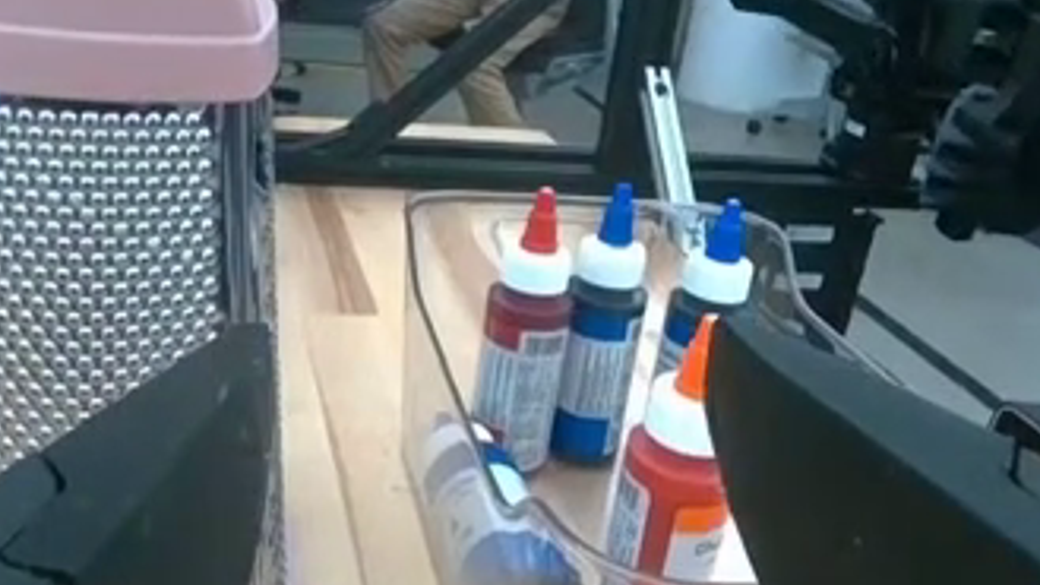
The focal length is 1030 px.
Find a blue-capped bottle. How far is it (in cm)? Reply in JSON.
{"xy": [611, 298], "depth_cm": 42.3}
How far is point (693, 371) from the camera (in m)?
0.32
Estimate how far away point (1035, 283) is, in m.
2.96
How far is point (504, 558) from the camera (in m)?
0.33
